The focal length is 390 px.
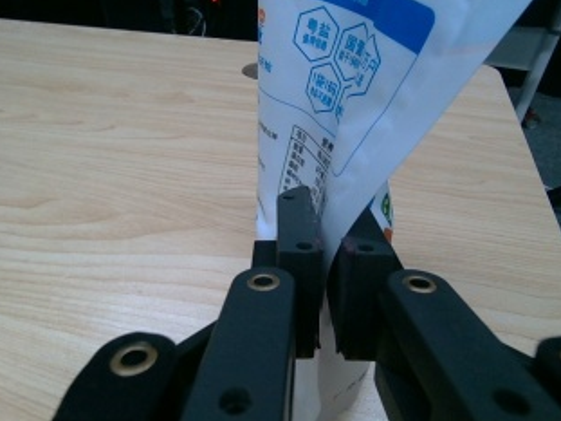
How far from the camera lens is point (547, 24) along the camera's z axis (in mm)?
1281

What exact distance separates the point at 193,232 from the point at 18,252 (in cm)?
10.1

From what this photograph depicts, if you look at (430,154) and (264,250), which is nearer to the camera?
(264,250)

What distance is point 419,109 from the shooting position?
0.220 ft

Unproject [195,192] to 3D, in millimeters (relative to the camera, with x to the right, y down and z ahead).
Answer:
(-58, -12, 269)

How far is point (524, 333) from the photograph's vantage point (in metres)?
0.185

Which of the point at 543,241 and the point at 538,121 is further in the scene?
the point at 538,121

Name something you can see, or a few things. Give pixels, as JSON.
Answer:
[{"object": "pouch", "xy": [347, 91]}]

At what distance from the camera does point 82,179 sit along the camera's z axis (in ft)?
0.920

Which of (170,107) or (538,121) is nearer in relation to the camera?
(170,107)

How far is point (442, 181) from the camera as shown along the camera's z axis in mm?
274

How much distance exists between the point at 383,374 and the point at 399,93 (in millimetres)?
52

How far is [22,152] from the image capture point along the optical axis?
12.12 inches

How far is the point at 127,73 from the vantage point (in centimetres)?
42.1

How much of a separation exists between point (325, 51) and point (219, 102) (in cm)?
29.3

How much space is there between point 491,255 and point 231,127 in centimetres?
21.9

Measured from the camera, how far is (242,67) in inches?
16.80

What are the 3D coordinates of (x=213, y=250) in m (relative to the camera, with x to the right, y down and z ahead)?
(-0.038, 0.023, 0.227)
